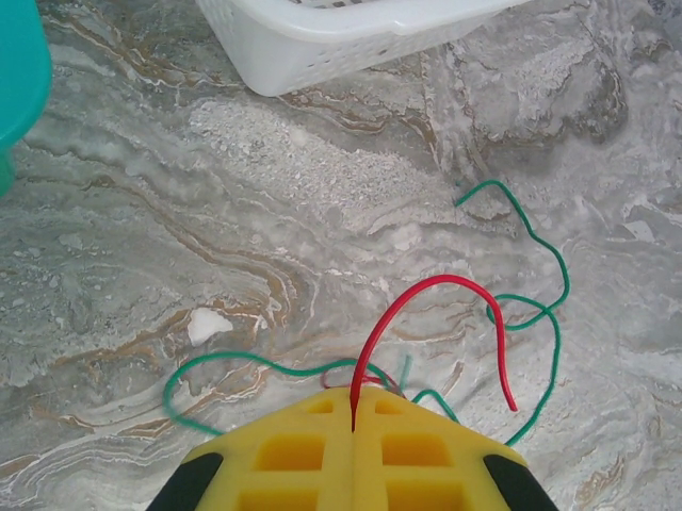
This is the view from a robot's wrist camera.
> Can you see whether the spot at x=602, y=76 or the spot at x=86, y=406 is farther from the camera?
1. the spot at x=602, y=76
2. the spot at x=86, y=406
1. the spot at x=602, y=76
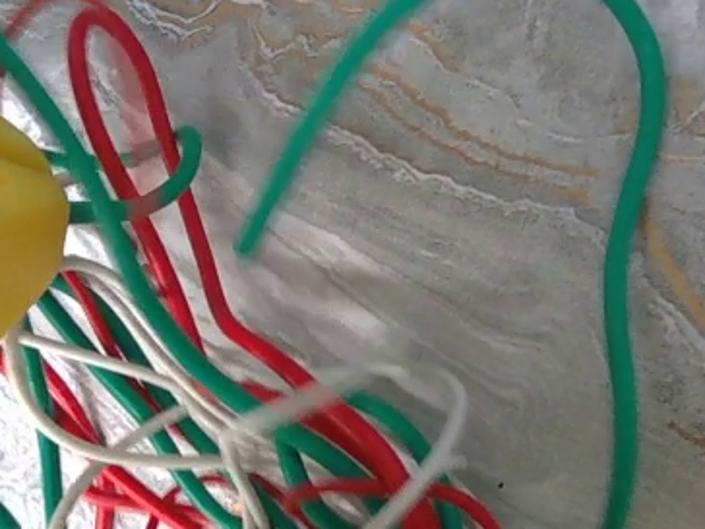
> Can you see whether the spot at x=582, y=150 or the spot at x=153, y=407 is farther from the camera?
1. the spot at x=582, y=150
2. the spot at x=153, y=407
2. the spot at x=153, y=407
